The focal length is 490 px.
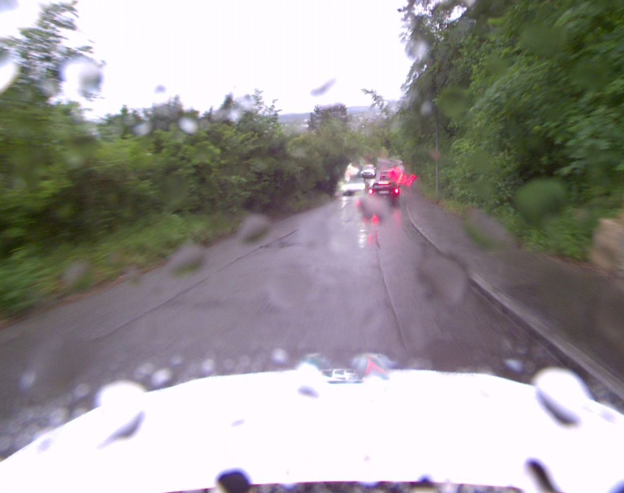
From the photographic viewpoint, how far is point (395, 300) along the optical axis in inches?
245

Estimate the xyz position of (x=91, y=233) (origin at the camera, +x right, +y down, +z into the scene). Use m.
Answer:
(-3.88, -0.28, 8.94)

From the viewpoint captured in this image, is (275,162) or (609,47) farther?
(275,162)

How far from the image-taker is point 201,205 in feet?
42.1

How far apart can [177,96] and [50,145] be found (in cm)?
943

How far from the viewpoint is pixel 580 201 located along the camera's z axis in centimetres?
830

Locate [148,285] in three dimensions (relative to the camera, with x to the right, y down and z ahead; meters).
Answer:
(-2.36, 0.52, 7.39)

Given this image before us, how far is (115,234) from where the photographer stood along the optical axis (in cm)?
919

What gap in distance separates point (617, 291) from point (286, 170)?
14.7m

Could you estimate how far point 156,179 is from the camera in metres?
12.5

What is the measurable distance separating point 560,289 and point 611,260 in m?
1.41

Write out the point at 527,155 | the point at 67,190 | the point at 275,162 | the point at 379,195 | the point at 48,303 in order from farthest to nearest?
the point at 379,195
the point at 275,162
the point at 527,155
the point at 67,190
the point at 48,303

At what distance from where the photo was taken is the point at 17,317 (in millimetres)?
5848

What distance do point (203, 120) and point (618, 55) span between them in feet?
49.5

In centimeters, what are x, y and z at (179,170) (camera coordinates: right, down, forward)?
(-320, -185, 1191)

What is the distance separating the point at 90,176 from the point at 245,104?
10.7 meters

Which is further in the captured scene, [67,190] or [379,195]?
[379,195]

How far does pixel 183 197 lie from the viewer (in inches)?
467

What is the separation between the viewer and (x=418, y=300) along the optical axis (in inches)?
245

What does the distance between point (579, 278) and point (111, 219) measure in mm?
8042

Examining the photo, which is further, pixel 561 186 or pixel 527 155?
pixel 527 155

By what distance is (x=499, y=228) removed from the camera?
35.9ft

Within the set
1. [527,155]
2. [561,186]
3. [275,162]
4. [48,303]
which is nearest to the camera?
[48,303]
